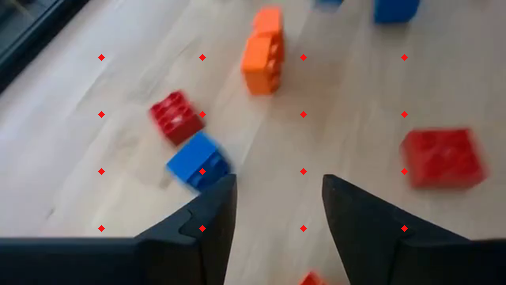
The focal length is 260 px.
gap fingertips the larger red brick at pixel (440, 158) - 9.8 cm
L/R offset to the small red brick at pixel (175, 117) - left: 7.0 cm
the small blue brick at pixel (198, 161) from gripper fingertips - 6.7 cm
